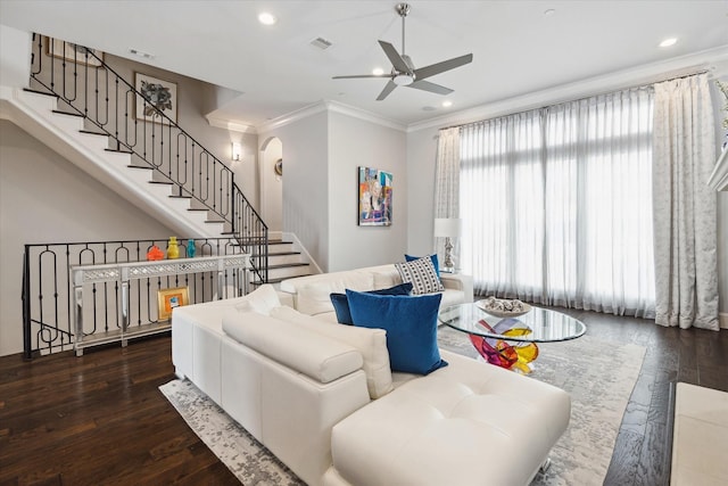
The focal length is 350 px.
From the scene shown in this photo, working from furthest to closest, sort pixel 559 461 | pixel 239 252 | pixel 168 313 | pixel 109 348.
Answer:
pixel 239 252, pixel 168 313, pixel 109 348, pixel 559 461

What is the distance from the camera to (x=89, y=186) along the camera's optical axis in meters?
5.40

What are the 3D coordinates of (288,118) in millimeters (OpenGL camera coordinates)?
(-1342, 2200, -6246)

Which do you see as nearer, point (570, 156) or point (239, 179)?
point (570, 156)

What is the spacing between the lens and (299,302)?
3.29 meters

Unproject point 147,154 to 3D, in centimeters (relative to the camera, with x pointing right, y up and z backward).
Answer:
(-368, 151, -598)

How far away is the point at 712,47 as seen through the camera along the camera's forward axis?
12.6 feet

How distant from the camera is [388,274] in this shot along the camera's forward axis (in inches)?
163

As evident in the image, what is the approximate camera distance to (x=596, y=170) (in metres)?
4.77

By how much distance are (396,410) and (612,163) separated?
478 centimetres

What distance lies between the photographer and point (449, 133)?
620 cm

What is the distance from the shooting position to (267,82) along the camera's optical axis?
4797 mm

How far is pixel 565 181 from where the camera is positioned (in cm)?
503

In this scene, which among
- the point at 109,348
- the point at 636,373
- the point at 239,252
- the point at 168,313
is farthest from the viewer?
the point at 239,252

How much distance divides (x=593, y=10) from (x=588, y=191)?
7.88 feet

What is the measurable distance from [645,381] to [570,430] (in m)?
1.18

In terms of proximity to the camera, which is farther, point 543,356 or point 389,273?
point 389,273

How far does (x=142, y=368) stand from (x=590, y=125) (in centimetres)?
598

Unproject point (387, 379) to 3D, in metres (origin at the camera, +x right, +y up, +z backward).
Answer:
(0.11, -0.66, -1.70)

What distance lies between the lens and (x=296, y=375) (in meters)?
1.59

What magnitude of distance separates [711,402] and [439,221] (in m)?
3.30

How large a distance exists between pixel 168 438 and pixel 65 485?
0.47 meters

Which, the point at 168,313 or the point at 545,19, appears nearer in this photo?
the point at 545,19
